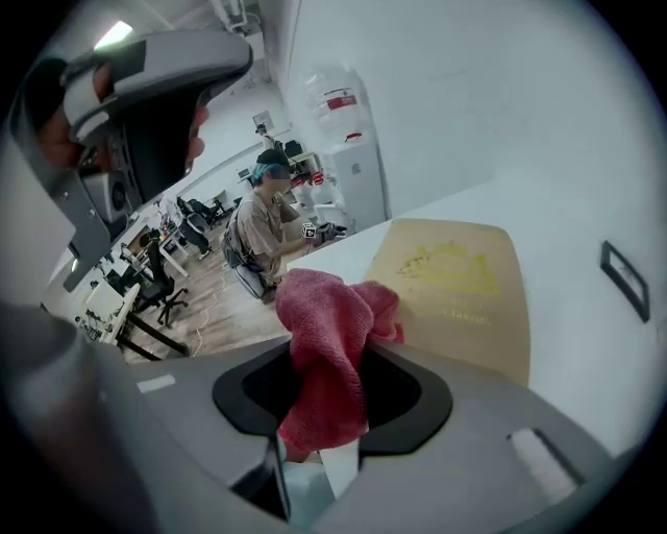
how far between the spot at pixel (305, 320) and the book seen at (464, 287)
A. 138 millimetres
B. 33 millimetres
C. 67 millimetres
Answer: A
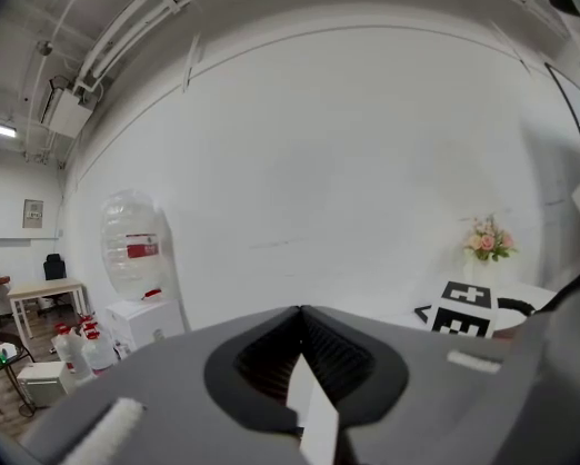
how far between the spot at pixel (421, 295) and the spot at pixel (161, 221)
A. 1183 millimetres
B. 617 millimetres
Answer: A
